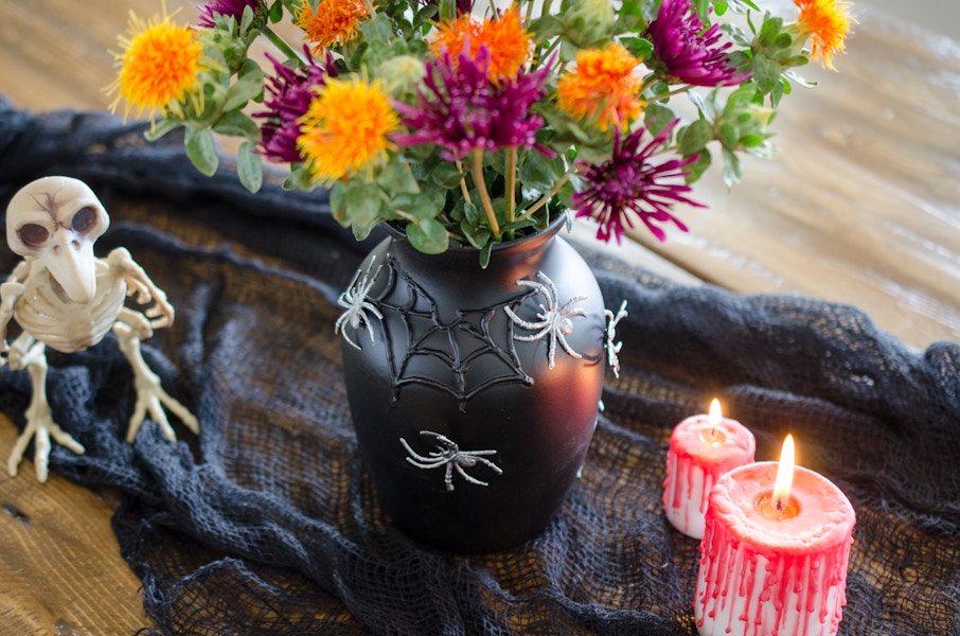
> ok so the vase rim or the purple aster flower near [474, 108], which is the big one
the vase rim
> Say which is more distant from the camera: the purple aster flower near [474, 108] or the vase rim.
the vase rim
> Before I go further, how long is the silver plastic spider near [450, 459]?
approx. 61 mm
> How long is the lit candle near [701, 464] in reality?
approx. 83 mm
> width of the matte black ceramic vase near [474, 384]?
approx. 144 mm
